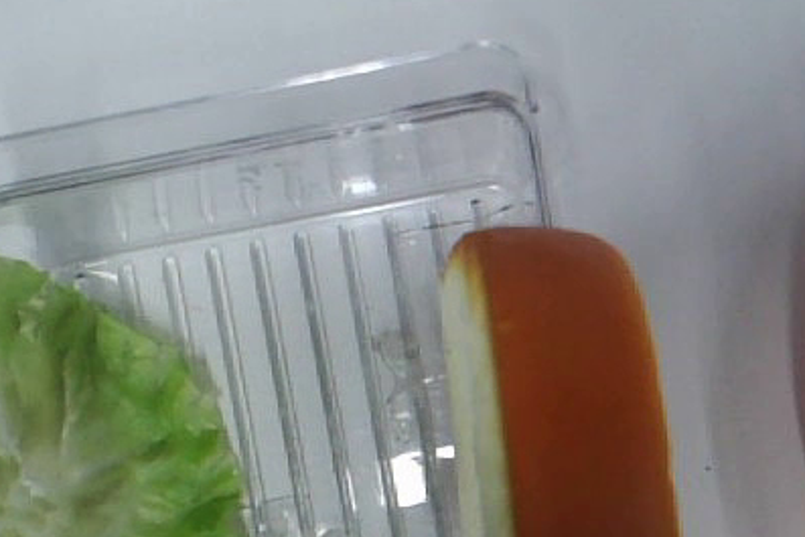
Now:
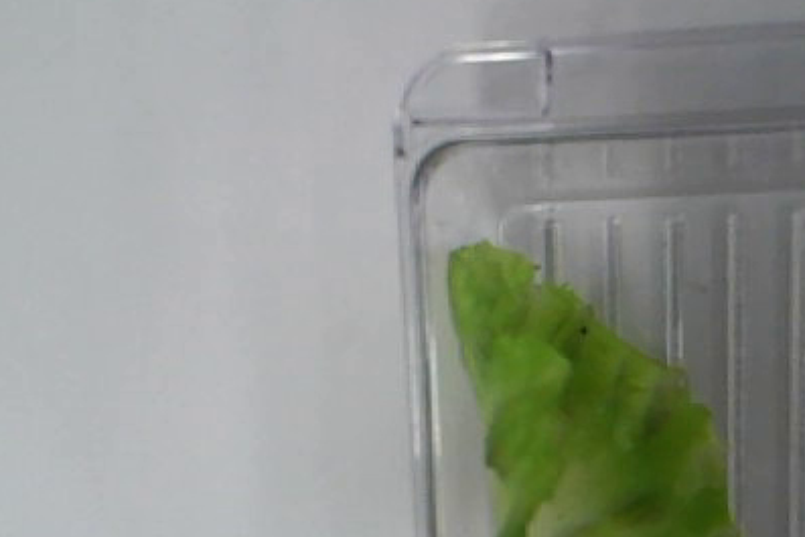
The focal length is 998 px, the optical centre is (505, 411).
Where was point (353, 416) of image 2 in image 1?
out of view
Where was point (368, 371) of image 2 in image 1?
out of view
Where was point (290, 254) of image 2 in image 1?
out of view
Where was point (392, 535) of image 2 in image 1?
hidden
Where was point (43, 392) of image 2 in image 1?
out of view
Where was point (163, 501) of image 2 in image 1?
out of view
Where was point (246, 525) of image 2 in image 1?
out of view
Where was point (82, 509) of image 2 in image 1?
out of view
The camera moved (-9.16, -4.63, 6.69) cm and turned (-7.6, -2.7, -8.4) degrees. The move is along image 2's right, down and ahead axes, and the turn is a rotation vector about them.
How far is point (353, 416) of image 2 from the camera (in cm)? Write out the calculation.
Match in image 1: out of view, so can't triangulate
Estimated depth ≈ 19.0 cm
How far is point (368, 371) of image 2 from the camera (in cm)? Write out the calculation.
Match in image 1: out of view, so can't triangulate
Estimated depth ≈ 18.8 cm
